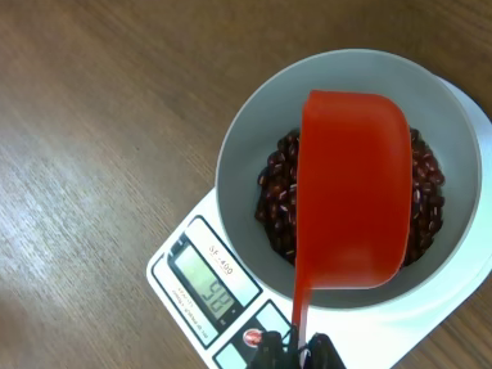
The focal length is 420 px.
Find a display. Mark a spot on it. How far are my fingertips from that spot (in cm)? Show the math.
Where the fingertips would meet: at (302, 354), depth ≈ 9.5 cm
Display: at (217, 298), depth ≈ 26.3 cm
Ahead = object depth − fingertip depth = 26.3 − 9.5 = 16.8 cm
Right of the fingertips ≈ -5.4 cm
Down from the fingertips ≈ 2.7 cm
Straight-line distance = √(ahead² + right² + down²) = √(16.8² + (-5.4)² + 2.7²) = 17.9 cm
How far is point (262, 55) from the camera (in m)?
0.310
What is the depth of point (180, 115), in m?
0.320
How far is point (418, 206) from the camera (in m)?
0.210
